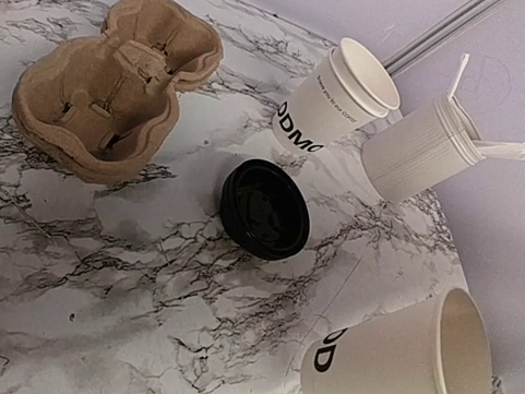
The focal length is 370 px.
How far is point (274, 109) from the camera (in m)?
0.421
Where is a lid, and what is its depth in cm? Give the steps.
Pixel: (264, 215)
Endpoints: (229, 176), (301, 248)
Apparent size = sqrt((301 - 229)**2 + (248 - 176)**2) = 102 px
Real size ~ 9.0 cm
Distance = focal length * real size / apparent size = 370 * 9.0 / 102 = 32.6 cm
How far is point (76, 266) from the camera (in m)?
0.229
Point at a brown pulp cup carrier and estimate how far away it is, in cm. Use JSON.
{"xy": [97, 103], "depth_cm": 26.1}
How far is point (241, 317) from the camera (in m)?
0.292
